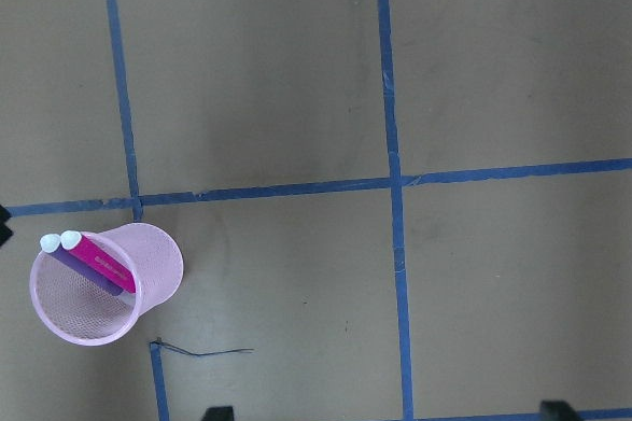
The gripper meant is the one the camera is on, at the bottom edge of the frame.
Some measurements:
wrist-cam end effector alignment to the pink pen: 21.0 centimetres to the left, 2.9 centimetres up.
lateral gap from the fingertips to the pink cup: 24.0 centimetres to the left.
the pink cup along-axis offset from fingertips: 26.3 centimetres.
